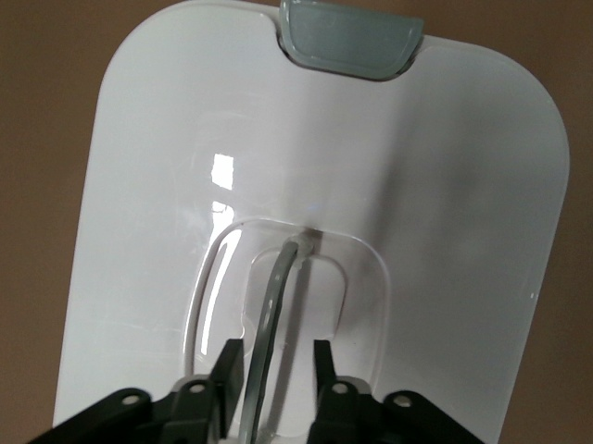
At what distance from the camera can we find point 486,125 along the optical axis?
0.549 feet

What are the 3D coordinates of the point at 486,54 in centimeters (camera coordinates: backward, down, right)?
(-16.4, -7.9, 8.6)

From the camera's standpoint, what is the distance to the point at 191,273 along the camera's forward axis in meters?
0.188

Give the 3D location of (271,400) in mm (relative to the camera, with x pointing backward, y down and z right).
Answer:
(-194, 94, -15)

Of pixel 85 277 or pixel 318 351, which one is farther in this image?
pixel 85 277

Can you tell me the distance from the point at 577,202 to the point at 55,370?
50.1 centimetres

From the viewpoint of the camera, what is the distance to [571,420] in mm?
313

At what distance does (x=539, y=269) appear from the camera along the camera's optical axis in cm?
17.4

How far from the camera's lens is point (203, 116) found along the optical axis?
0.588 feet

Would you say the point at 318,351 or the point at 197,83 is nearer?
the point at 318,351

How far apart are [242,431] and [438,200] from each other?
140 mm

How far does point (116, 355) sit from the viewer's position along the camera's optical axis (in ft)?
0.631

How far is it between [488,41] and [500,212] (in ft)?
0.618

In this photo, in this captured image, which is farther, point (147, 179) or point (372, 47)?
point (147, 179)

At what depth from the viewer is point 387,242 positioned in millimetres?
178

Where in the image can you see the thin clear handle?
[273, 288]

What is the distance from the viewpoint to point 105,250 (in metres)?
0.186

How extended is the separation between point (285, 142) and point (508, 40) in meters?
0.234
